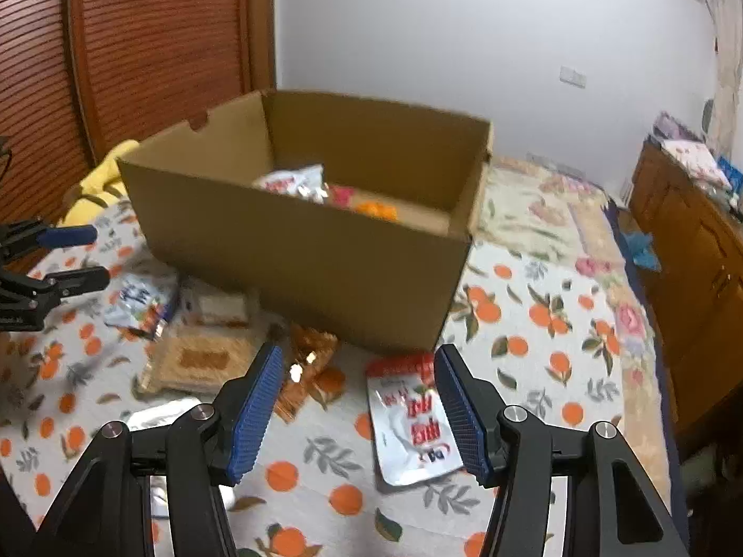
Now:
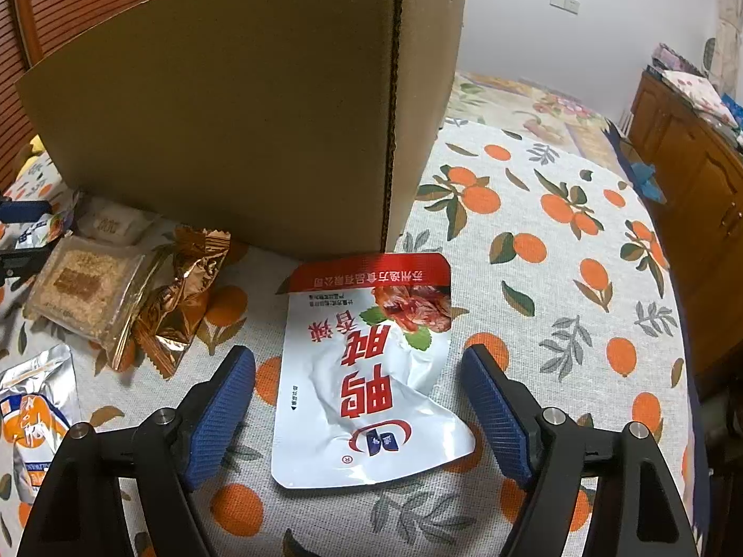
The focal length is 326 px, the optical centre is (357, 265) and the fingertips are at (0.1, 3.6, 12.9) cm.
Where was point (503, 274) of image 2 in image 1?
[498, 364]
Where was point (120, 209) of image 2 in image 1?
[223, 295]
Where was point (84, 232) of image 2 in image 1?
[196, 315]
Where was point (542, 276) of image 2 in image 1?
[524, 364]
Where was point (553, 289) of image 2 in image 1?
[530, 373]
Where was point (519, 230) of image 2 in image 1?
[511, 334]
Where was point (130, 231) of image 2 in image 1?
[238, 315]
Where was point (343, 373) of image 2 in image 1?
[410, 422]
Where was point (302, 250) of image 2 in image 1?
[377, 346]
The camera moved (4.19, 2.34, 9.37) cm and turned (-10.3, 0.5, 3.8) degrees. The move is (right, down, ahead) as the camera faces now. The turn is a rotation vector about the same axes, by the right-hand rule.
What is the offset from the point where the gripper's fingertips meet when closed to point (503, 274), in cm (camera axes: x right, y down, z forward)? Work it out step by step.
In image 1: (498, 364)
Lens distortion: too large to triangulate
Depth by eye ≈ 14.5 cm
Right of the camera ≈ 7.0 cm
Down from the camera ≈ 0.4 cm
Offset = (right, down, depth) - fingertips = (7.0, 0.4, 14.5) - (0.1, 3.6, 12.9) = (6.9, -3.2, 1.6) cm
Between the fingers? no
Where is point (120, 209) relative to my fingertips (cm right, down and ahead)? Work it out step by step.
In image 1: (223, 295)
Lens distortion: too large to triangulate
Depth by eye ≈ 15.5 cm
Right of the camera ≈ -14.2 cm
Down from the camera ≈ -3.3 cm
Offset = (right, down, depth) - fingertips = (-14.2, -3.3, 15.5) - (0.1, 3.6, 12.9) = (-14.3, -6.9, 2.6) cm
Between the fingers? no
